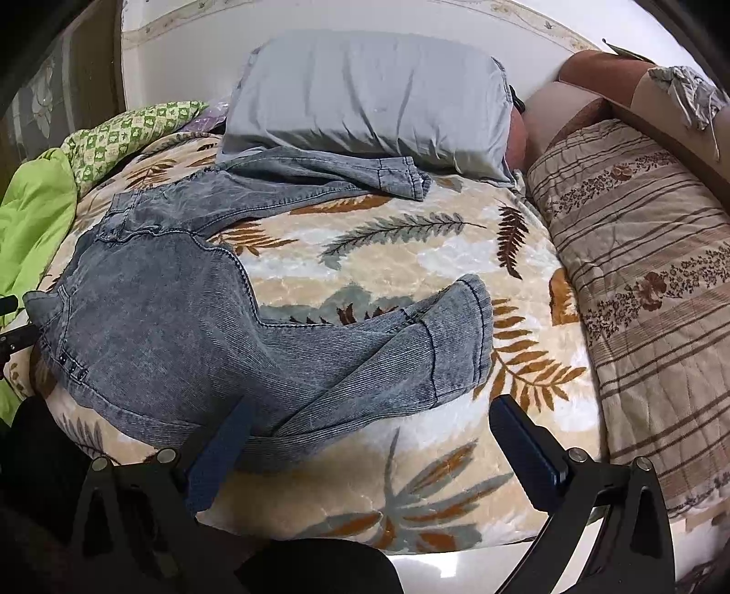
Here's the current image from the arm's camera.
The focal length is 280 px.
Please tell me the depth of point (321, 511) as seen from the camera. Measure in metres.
roughly 0.166 metres
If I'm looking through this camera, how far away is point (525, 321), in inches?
roughly 11.2 inches
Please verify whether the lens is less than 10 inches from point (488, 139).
no
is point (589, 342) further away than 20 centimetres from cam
yes
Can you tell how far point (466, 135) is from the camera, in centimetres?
roughly 45.1 centimetres
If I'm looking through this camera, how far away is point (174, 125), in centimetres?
roughly 52.1 centimetres
